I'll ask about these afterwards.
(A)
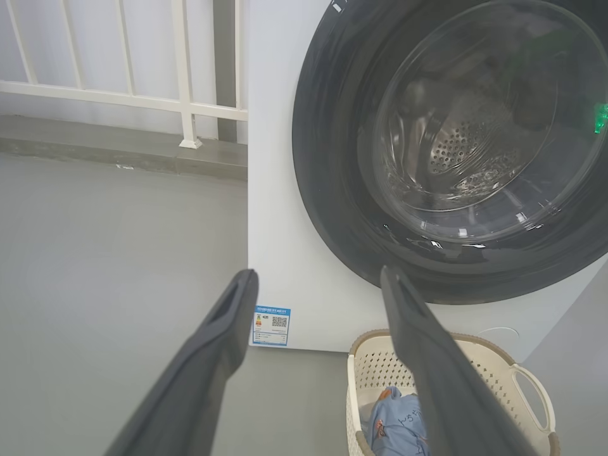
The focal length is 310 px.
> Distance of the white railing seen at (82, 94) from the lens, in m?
1.05 m
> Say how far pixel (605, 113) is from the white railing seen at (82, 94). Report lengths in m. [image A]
1.33 m
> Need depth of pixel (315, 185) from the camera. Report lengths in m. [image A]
0.38 m
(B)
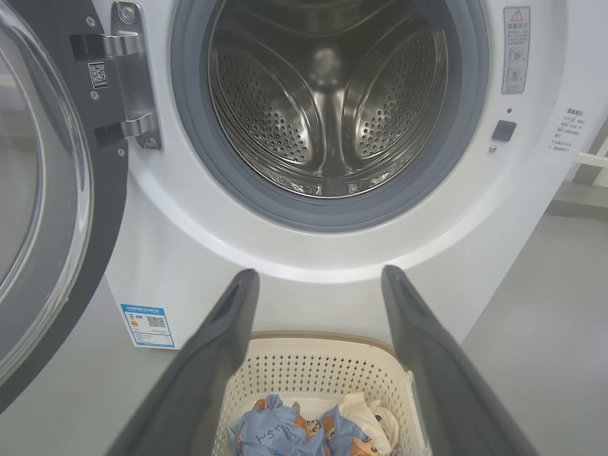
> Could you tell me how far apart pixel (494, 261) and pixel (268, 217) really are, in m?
0.32 m
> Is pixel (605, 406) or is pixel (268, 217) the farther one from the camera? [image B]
pixel (605, 406)
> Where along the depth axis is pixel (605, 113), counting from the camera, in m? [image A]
0.33 m
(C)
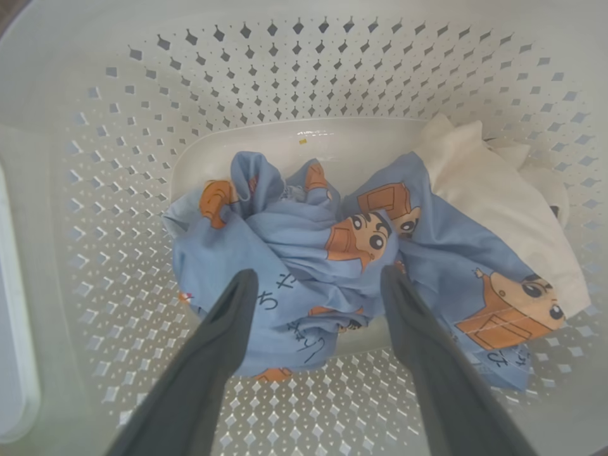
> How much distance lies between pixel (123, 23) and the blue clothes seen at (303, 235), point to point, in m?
0.11 m
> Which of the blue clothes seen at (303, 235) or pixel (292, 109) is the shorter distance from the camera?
the blue clothes seen at (303, 235)
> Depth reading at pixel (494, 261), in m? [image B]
0.42 m
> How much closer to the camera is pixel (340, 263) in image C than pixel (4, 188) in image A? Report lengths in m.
0.84 m
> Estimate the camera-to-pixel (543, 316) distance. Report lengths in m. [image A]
0.55 m
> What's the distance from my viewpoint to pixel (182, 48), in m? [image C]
0.13 m
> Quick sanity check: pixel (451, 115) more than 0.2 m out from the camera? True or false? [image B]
true
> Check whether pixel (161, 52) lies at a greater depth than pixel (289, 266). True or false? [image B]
false
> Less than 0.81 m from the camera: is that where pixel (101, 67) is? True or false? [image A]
false
